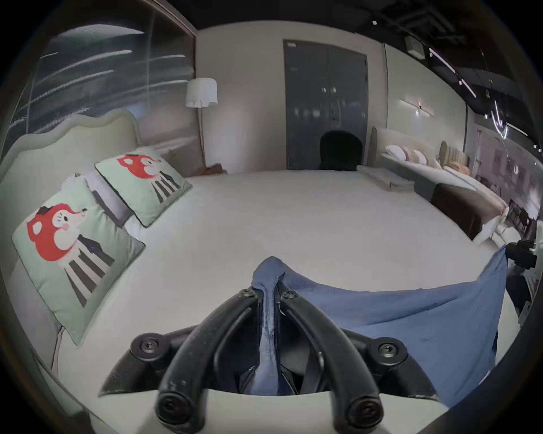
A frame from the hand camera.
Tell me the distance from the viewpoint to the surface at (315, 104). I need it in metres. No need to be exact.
From the lens, the surface at (315, 104) is about 2.1 metres away.
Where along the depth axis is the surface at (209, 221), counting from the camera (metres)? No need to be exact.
Relative to the camera, the surface at (209, 221) sits at a depth of 0.6 metres.
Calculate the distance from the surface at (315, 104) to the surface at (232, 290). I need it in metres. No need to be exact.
The distance from the surface at (315, 104) to the surface at (232, 290) is 2.7 metres.
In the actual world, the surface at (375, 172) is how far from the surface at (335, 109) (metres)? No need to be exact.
The surface at (375, 172) and the surface at (335, 109) sit about 1.9 metres from each other.
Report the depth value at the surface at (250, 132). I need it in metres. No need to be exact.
The camera is separated from the surface at (250, 132) by 2.3 metres.
